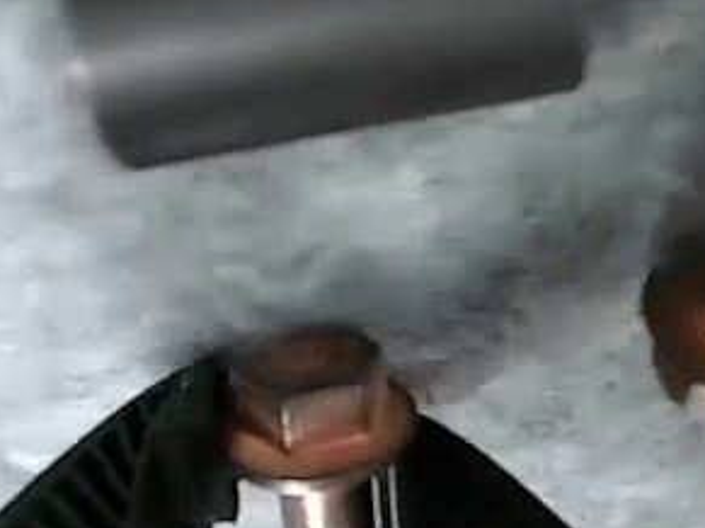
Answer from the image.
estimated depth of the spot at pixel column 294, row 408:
10.7 centimetres
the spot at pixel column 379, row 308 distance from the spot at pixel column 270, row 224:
1.6 centimetres
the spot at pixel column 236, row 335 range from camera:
11.4 centimetres
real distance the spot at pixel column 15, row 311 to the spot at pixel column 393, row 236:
3.9 centimetres
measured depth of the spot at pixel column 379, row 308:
11.2 centimetres
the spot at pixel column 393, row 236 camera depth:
10.6 centimetres
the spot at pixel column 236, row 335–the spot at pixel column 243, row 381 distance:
0.6 centimetres
